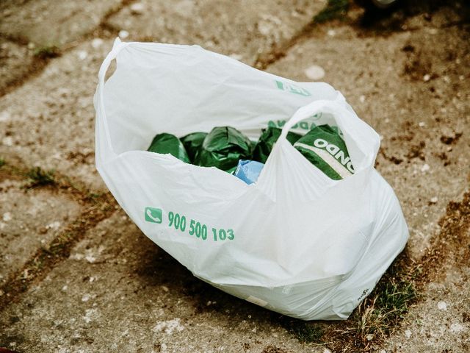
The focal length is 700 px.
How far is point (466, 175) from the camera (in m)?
1.03
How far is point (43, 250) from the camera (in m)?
1.01
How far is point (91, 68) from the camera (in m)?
1.28
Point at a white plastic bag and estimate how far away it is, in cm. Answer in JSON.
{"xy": [231, 215], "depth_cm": 82.5}
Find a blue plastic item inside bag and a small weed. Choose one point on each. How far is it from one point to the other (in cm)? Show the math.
Blue plastic item inside bag: at (248, 170), depth ≈ 89.5 cm
Small weed: at (383, 307), depth ≈ 89.8 cm
Gap in the image plane ≈ 24.6 cm
Depth gap = 89.8 − 89.5 = 0.3 cm
Total distance = √(gap in the image plane² + depth gap²) = √(24.6² + 0.3²) = 24.6 cm
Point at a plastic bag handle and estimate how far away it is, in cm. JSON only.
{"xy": [100, 92], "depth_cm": 89.2}
